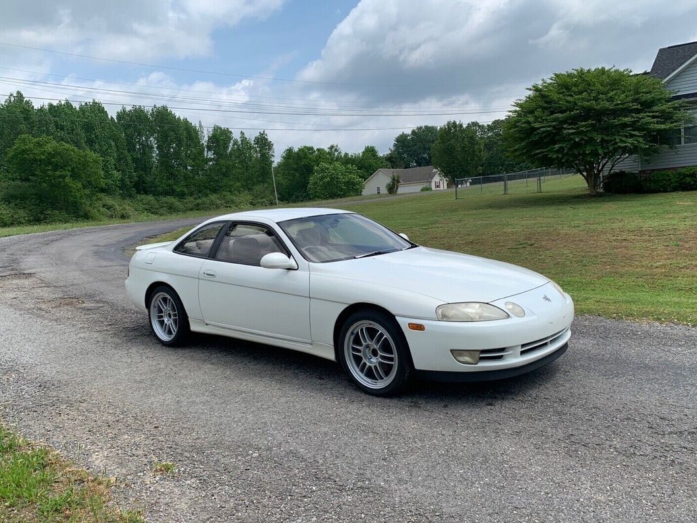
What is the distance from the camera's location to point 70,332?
6.89 metres

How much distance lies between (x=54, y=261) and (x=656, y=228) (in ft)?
48.5

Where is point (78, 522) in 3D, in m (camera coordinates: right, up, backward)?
(-1.32, -1.28, -2.79)

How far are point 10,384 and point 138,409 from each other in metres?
1.54

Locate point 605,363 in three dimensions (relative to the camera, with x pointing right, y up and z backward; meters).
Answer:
(2.25, -0.89, -5.07)

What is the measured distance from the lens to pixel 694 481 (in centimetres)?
305

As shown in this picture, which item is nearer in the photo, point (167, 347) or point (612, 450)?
point (612, 450)

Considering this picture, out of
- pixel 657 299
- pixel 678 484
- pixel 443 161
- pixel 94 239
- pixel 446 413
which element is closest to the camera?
pixel 678 484

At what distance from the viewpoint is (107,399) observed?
460 centimetres

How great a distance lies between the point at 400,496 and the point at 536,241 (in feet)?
37.3

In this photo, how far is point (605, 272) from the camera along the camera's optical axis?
32.4 ft

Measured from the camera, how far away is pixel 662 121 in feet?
74.5

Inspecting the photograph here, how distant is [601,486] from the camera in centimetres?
305

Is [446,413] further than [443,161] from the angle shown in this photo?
No

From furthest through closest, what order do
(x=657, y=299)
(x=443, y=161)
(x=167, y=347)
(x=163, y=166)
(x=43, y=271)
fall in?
1. (x=163, y=166)
2. (x=443, y=161)
3. (x=43, y=271)
4. (x=657, y=299)
5. (x=167, y=347)

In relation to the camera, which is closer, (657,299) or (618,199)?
(657,299)

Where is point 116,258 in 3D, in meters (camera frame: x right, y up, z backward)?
(-6.21, 0.09, -15.30)

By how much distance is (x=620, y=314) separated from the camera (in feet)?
22.4

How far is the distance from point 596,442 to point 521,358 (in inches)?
32.5

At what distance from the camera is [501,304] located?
428 cm

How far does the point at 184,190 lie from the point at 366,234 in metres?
77.0

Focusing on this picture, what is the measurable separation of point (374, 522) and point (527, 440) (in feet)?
4.24

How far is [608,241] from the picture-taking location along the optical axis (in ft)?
41.2
